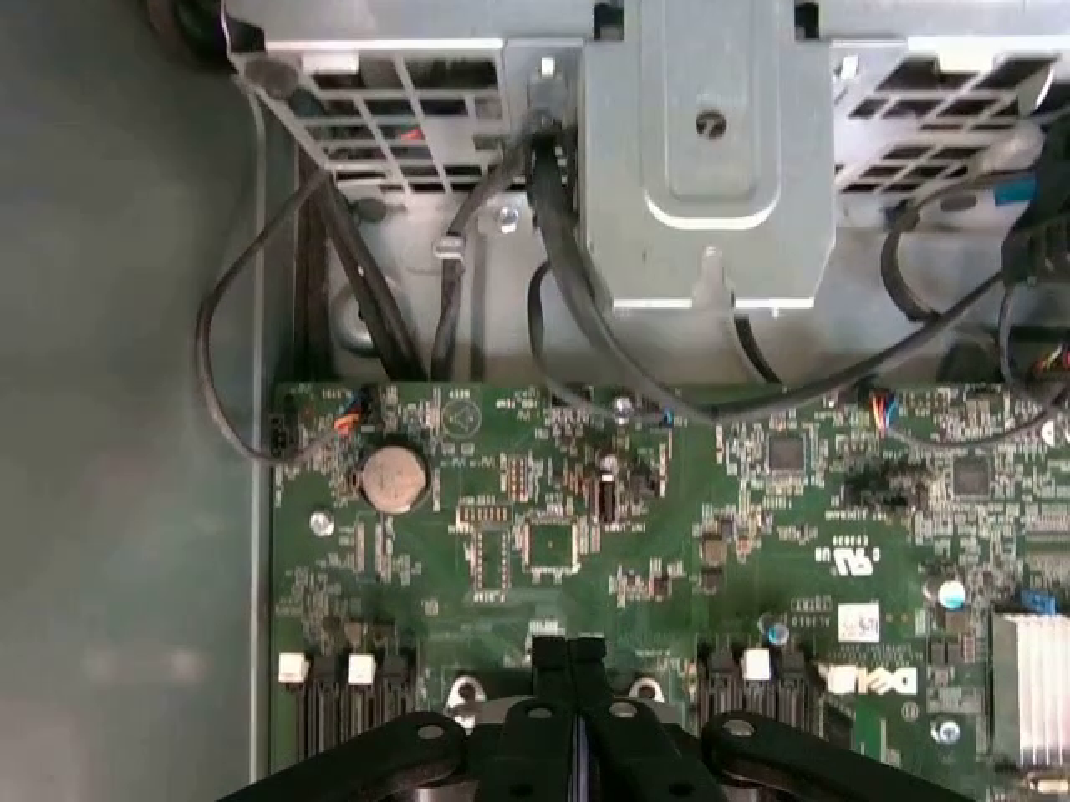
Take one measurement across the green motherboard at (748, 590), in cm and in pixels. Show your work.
True span ≈ 24.1 cm
Opposite edges: (271, 570), (1053, 604)
Span in pixels = √((1053 - 271)² + (604 - 570)²) = 783 px
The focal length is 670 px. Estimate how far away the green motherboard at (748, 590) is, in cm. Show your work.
Distance = focal length · true span / span in pixels = 670 · 24.1 / 783 = 20.6 cm
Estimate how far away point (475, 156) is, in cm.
18.7
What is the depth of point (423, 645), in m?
0.207
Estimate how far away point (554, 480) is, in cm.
20.8
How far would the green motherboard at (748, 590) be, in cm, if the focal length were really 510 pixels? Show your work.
Distance = focal length · true span / span in pixels = 510 · 24.1 / 783 = 15.7 cm
